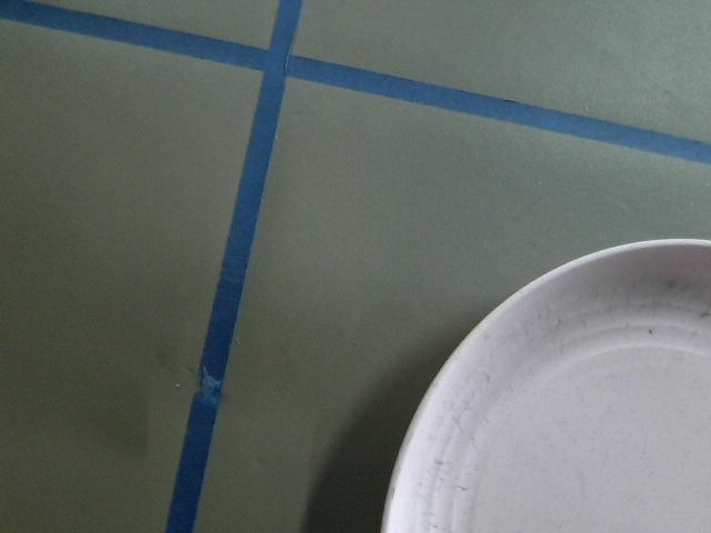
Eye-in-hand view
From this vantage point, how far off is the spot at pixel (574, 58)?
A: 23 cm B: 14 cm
A
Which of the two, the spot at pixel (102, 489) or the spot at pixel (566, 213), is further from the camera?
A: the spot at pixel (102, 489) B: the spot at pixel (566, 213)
B
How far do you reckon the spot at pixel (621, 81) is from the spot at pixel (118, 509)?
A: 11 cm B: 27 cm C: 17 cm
B
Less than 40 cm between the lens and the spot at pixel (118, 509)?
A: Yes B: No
A
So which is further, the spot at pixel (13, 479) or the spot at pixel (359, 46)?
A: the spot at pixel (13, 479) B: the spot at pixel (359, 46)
B
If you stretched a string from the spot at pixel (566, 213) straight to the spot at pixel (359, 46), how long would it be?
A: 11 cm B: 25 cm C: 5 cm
A
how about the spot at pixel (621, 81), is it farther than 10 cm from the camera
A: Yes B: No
A
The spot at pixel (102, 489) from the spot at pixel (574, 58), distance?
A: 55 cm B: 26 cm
B
